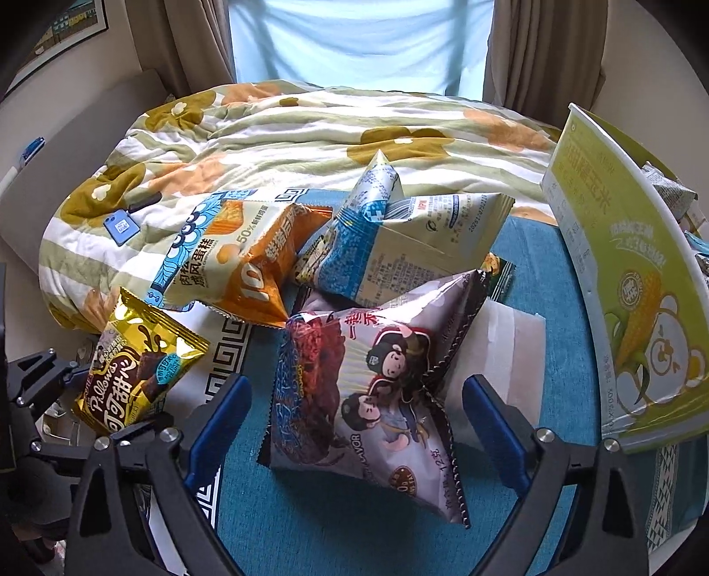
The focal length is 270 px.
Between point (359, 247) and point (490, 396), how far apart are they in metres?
0.09

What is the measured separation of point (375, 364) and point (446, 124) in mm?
770

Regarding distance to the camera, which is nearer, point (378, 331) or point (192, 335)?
point (378, 331)

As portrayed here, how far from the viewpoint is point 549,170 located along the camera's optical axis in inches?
8.19

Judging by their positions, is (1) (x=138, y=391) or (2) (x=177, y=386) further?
(2) (x=177, y=386)

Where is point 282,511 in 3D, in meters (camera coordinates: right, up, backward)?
(-0.042, -0.122, -0.117)

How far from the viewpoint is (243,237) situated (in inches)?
6.18

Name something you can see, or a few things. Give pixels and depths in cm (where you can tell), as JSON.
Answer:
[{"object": "pink-grey snack bag", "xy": [367, 380], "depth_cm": 8.7}, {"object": "flowered quilt", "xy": [309, 132], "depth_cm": 63.2}, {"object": "blue phone", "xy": [120, 228]}, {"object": "teal patterned mat", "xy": [553, 283], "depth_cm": 17.4}, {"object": "orange-and-cream cake bag", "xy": [239, 275], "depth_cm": 14.6}, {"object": "green-and-white corn box", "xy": [629, 283]}]

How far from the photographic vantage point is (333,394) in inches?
3.50

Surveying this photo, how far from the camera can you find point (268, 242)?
0.16 metres

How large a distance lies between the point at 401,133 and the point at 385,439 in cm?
71.8

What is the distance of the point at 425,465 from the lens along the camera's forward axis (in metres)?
0.08

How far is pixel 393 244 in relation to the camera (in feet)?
0.41

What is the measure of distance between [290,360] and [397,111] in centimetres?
81.9

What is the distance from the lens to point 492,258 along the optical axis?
7.25 inches

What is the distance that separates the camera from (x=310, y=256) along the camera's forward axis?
0.17m

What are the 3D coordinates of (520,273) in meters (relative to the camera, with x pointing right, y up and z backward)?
(0.129, 0.021, -0.182)
